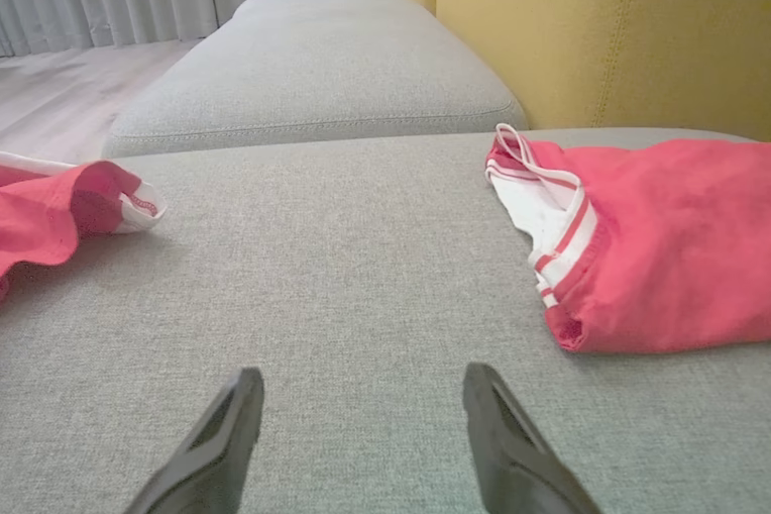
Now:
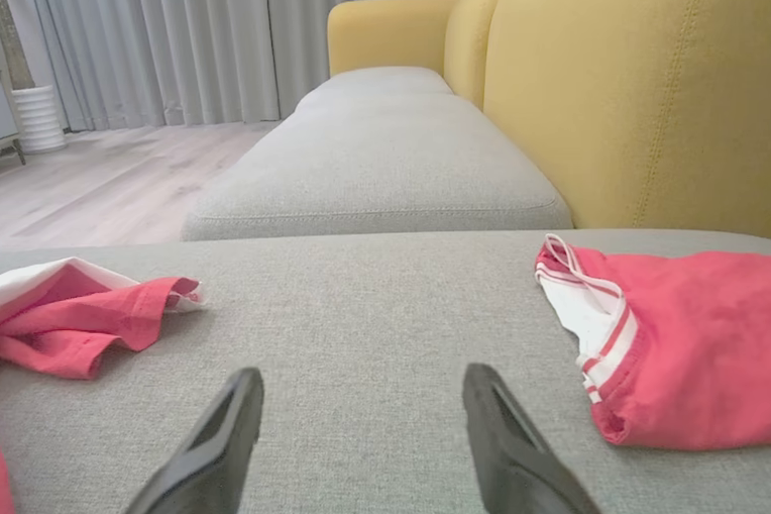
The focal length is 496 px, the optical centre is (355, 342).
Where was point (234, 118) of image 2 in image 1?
[169, 36]
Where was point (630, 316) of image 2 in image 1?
[588, 209]
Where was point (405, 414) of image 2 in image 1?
[334, 332]
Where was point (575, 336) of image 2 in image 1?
[528, 236]
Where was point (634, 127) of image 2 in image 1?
[593, 16]
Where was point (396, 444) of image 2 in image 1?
[323, 367]
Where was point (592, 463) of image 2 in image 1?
[547, 373]
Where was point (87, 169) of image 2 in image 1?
[7, 99]
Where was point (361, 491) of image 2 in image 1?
[281, 422]
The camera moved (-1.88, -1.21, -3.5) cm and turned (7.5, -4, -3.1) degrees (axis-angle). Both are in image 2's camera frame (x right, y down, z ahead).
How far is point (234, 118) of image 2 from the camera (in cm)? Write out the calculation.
Match in image 1: (169, 36)
Lens distortion: small
Corrected for the turn = (169, 36) rotated by (-7.5, 4, 3.1) degrees = (232, 117)
Shift in x = 232 - 234 = -2 px, too small to triangulate
Estimated depth ≈ 372.1 cm
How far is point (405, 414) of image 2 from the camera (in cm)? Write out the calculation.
Match in image 1: (334, 332)
Lens distortion: small
Corrected for the turn = (334, 332) rotated by (-7.5, 4, 3.1) degrees = (367, 397)
Shift in x = 367 - 405 = -38 px
Pixels from centre = 367 - 355 = 12 px
Depth = (focal length * move right - pixels from centre * move ahead) / shift = (496 * (-1.88) - 12 * (-3.5)) / (-38) = (-932.48 - (-42)) / (-38) = -890.48 / (-38) = 23.4 cm
